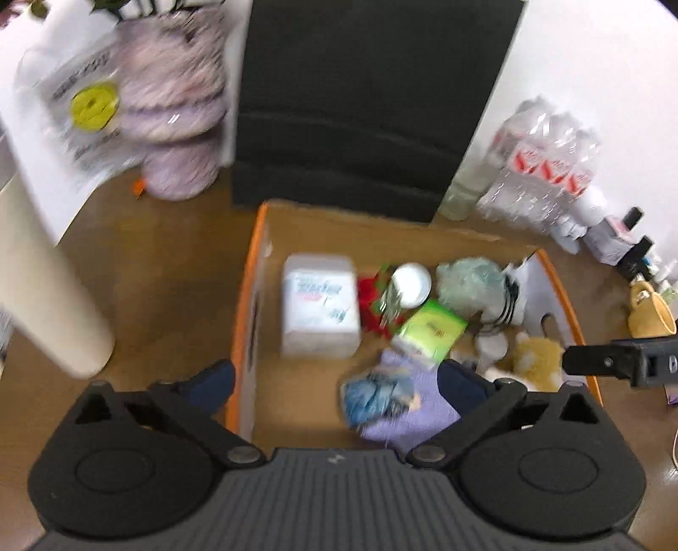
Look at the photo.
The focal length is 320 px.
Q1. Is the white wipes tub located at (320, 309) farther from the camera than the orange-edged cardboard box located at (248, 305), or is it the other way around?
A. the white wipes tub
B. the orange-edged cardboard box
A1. A. the white wipes tub

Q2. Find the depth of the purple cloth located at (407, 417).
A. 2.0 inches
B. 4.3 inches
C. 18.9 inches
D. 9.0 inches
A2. D. 9.0 inches

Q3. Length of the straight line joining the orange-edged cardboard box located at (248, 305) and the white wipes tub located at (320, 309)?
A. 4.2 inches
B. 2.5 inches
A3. B. 2.5 inches

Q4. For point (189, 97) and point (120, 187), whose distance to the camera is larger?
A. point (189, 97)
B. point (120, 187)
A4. B. point (120, 187)

